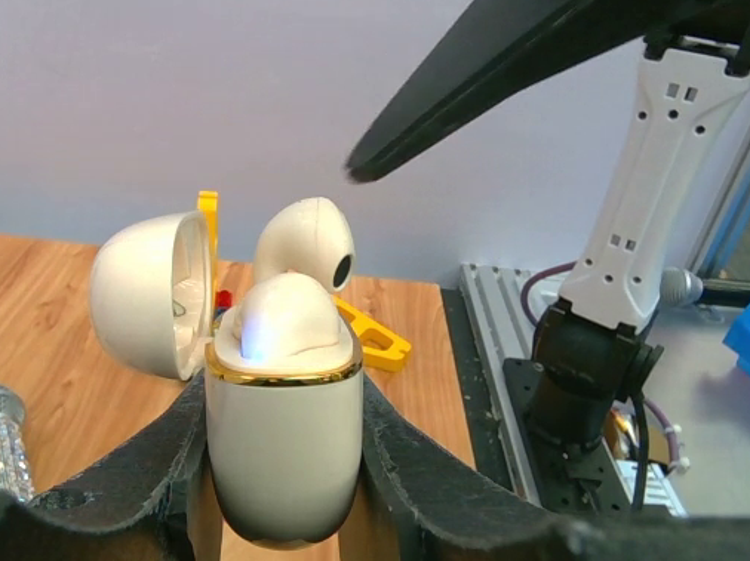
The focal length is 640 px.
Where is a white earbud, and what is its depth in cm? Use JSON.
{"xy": [304, 240], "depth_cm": 11.5}
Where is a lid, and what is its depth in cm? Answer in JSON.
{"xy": [151, 299], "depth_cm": 8.1}
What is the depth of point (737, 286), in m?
0.781
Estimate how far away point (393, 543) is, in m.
0.068
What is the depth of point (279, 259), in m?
0.117
